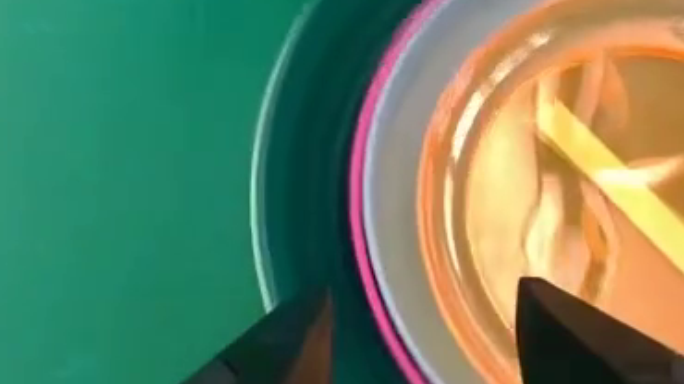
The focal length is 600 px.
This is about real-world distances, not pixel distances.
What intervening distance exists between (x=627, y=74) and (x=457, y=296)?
96 mm

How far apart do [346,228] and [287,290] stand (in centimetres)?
2.7

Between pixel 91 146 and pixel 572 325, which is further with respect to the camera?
pixel 91 146

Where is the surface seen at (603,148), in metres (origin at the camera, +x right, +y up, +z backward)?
(0.087, 0.014, -0.198)

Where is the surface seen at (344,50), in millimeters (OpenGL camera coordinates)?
(1, 45, -196)

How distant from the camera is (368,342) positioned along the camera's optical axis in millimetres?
177

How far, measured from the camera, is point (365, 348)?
0.579 ft

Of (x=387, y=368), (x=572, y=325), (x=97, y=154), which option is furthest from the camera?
(x=97, y=154)

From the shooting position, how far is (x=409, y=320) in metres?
0.178

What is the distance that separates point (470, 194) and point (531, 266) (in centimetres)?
3.0

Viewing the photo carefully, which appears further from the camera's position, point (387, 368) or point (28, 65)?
point (28, 65)

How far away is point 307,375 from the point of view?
0.274 ft

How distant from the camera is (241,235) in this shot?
0.705ft

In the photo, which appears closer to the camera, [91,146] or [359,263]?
[359,263]

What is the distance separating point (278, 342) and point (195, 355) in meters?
0.138

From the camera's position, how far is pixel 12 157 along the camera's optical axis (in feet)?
0.727

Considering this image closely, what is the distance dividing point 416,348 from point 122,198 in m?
0.118

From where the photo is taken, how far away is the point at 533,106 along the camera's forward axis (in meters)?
0.201

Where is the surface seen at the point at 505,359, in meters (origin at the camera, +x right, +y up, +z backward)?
(0.049, -0.051, -0.178)

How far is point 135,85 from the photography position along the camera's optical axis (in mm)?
228

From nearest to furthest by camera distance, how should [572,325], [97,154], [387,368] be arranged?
[572,325], [387,368], [97,154]

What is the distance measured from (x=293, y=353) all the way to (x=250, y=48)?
17.6 cm

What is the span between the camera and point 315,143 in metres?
0.191
